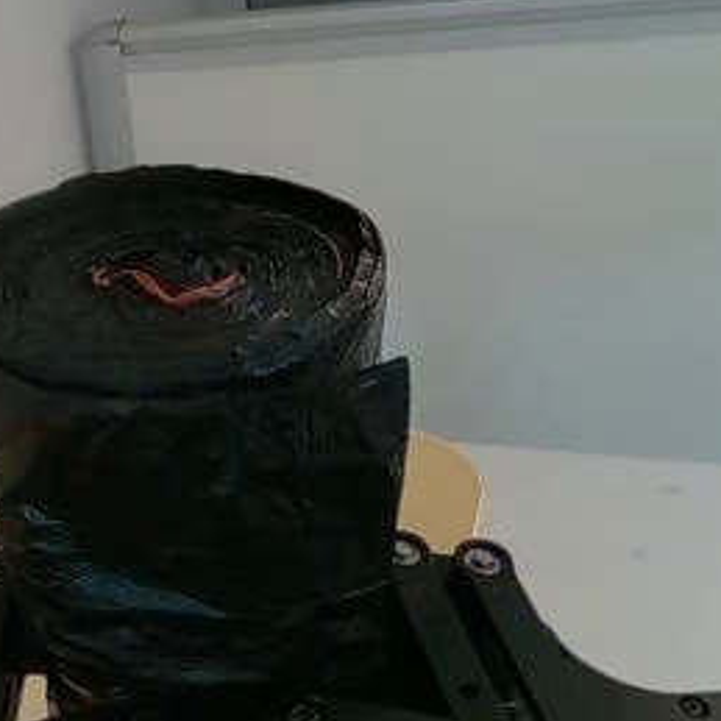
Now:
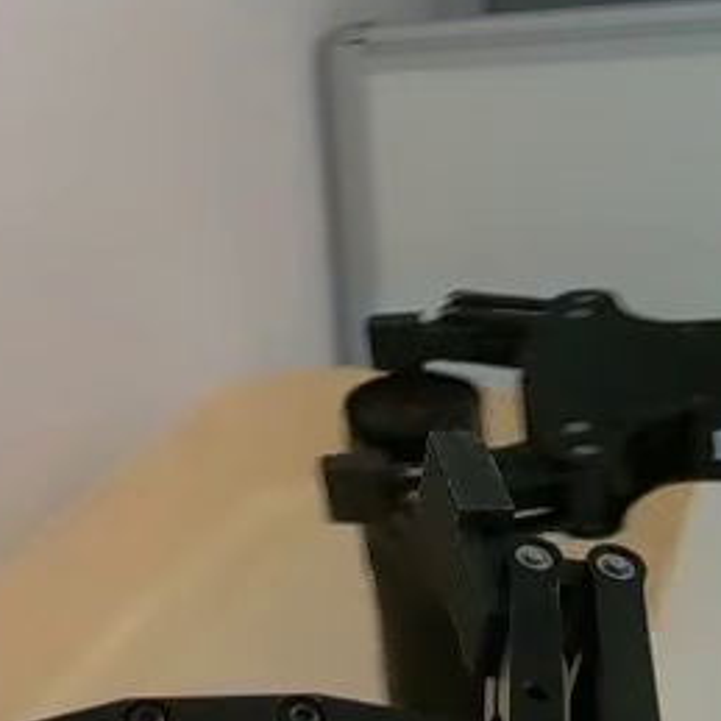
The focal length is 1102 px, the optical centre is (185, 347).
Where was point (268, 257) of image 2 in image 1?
hidden
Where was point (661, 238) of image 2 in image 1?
[424, 231]
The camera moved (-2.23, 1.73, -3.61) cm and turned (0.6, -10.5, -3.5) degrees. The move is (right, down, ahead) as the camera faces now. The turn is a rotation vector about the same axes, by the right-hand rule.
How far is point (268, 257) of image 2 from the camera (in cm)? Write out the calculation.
In image 1: hidden, so can't triangulate
Depth by eye ≈ 81.1 cm
